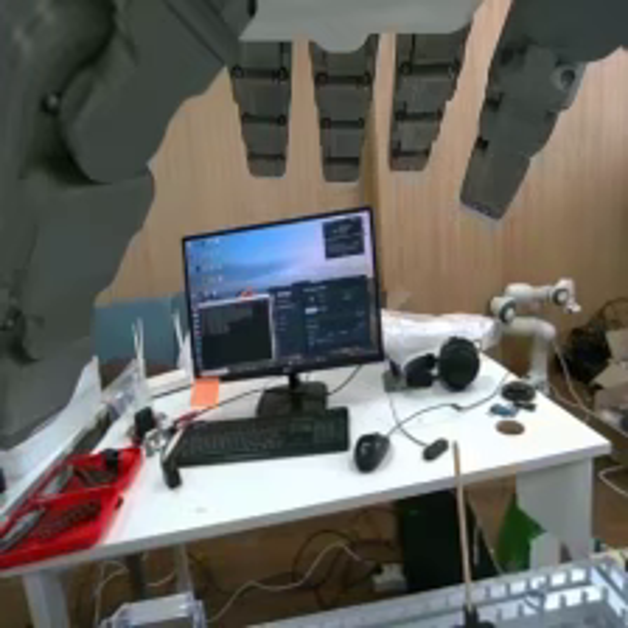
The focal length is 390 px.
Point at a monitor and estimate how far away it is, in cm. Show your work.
Pixel: (290, 298)
Opposite edges: (191, 317), (375, 298)
Apparent size = √((375 − 191)² + (317 − 298)²) = 185 px
Real size ≈ 52.1 cm
Distance from the camera = focal length × real size / apparent size = 390 × 52.1 / 185 = 109.8 cm
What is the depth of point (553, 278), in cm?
280.8
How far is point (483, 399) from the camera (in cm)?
99.2
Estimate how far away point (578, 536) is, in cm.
78.7
